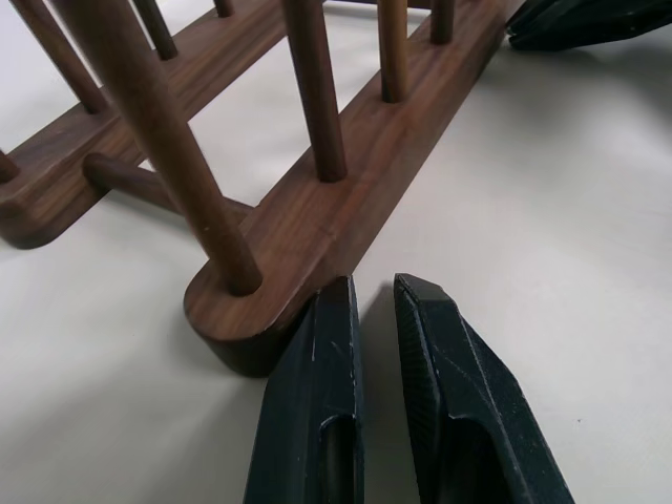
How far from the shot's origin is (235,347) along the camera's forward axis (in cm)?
8.5

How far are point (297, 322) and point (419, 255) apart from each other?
0.142 ft

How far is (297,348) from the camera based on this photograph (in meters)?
0.075

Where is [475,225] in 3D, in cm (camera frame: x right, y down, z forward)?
(4.1, -0.8, 12.1)

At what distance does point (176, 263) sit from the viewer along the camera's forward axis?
0.126 m

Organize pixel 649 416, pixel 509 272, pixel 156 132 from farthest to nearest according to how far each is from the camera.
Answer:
1. pixel 509 272
2. pixel 649 416
3. pixel 156 132

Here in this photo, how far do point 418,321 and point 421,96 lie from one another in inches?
3.29

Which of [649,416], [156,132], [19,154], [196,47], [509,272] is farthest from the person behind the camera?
[196,47]

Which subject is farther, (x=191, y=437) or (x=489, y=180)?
(x=489, y=180)

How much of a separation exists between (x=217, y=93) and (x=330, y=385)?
0.545 ft

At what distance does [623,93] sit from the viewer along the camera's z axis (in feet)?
0.489

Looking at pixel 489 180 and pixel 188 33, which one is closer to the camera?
pixel 489 180

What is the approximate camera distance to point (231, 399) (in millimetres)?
97

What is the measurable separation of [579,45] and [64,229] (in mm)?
204

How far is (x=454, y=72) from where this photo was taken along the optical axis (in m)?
0.139

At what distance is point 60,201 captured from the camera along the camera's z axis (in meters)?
0.140

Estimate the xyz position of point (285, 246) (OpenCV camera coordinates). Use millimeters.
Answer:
(-12, -2, 97)

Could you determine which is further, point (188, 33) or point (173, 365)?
point (188, 33)

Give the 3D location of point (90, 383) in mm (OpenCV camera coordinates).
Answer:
(-62, 33, 104)

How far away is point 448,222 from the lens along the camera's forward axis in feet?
0.404

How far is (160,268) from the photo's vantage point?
0.126m

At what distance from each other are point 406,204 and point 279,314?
0.205ft

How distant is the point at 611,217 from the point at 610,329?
0.036 m
